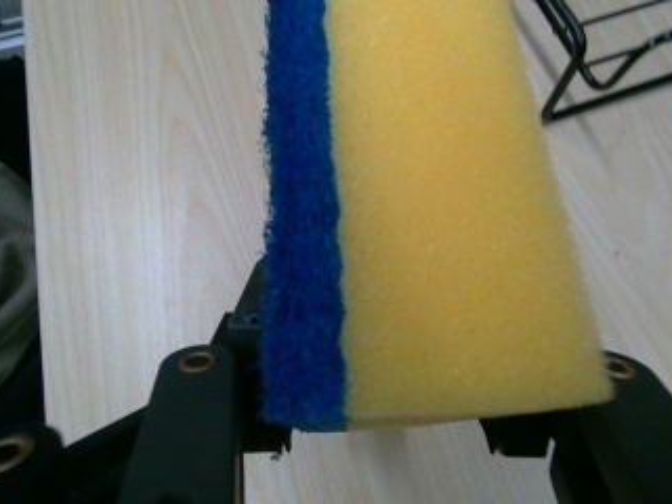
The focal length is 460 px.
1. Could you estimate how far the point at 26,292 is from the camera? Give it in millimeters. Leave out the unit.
284
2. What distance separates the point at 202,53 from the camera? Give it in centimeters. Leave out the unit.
22
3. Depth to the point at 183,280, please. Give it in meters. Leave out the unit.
0.18
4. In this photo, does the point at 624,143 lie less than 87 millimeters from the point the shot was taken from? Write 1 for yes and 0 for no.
0
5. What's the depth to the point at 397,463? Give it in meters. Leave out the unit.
0.16
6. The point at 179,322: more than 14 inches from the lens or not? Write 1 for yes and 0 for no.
0
